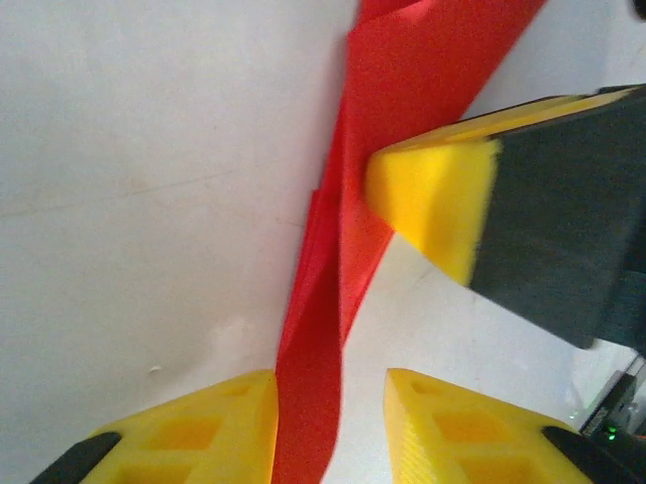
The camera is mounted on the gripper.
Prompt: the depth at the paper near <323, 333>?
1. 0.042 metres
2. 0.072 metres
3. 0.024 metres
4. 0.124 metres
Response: 4.

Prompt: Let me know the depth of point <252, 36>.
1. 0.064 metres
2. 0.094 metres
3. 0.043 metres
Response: 2.

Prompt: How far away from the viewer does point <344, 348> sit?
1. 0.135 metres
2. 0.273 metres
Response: 1.

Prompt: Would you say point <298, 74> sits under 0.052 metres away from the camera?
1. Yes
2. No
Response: 2.

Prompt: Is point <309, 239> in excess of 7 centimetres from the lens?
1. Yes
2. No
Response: 1.

